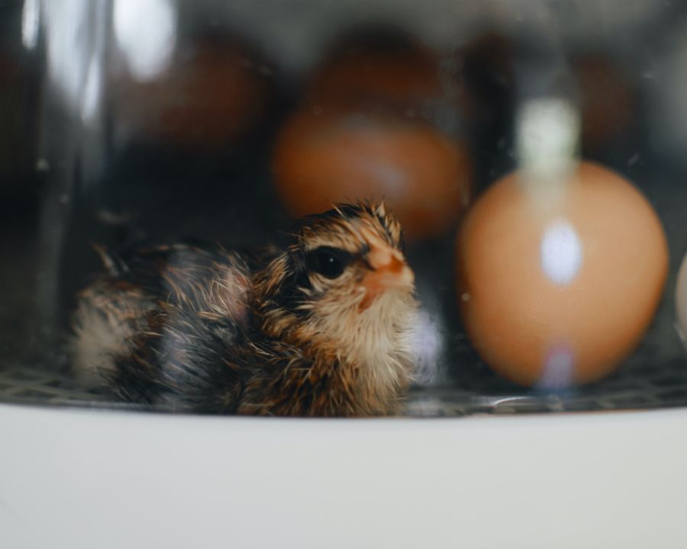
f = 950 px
3D distance between the chick near (259, 324) and the brown egg near (560, 277): 6.1 cm
gripper opening for the brown egg near (560, 277): 4.3 cm
estimated depth of the brown egg near (560, 277): 19.1 cm
